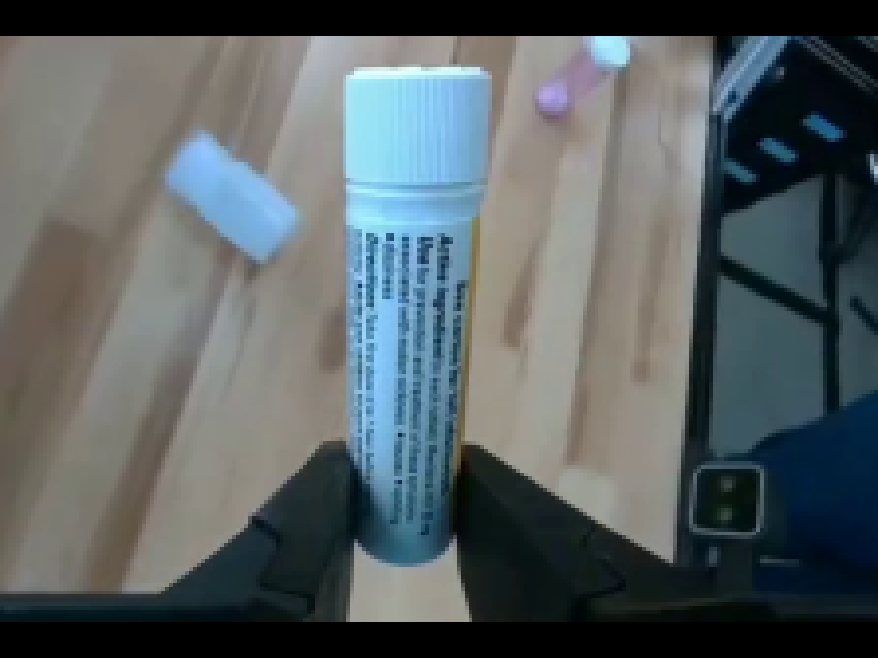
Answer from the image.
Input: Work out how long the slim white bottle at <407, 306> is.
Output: Roughly 7 cm at its longest.
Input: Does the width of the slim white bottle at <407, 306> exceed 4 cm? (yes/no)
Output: No
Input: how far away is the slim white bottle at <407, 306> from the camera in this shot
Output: Its depth is about 8 cm.
